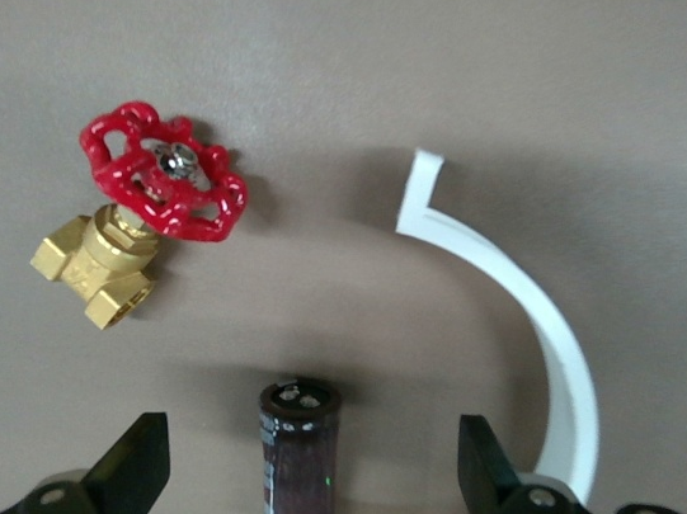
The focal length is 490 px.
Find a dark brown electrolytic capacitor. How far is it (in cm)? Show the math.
Position in the image: (300, 466)
Edge pixels: (263, 465), (335, 465)
Span in pixels = 335 - 263 = 72 px
True span ≈ 2.6 cm
Distance from the camera = focal length × true span / span in pixels = 490 × 2.6 / 72 = 17.7 cm
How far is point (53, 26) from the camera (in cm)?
17.1
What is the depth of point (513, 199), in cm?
17.1
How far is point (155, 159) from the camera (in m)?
0.134
